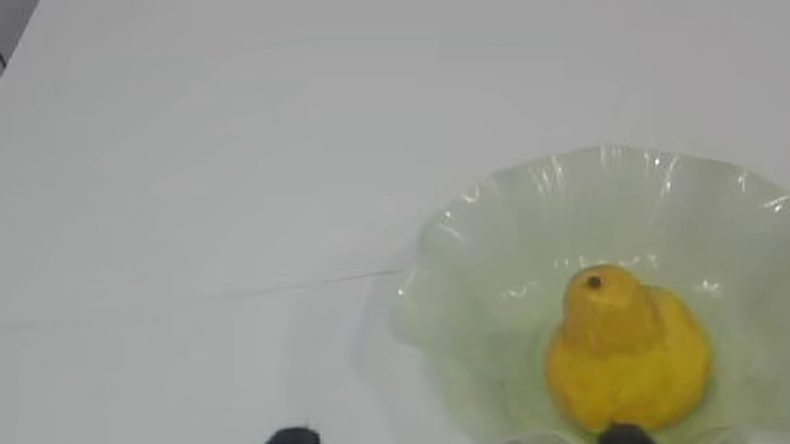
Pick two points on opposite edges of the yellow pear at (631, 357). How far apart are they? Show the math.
Real span ≈ 6.8 cm
Edges: (556, 334), (707, 381)
Apparent span = sqrt((707 - 556)^2 + (381 - 334)^2) = 158 px
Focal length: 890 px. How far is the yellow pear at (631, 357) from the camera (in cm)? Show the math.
Distance from the camera = focal length * real span / apparent span = 890 * 6.8 / 158 = 38.3 cm
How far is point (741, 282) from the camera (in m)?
0.468
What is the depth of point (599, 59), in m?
0.685
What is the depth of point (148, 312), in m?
0.521
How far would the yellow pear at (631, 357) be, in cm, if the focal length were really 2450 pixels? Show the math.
Distance from the camera = focal length * real span / apparent span = 2450 * 6.8 / 158 = 105.4 cm
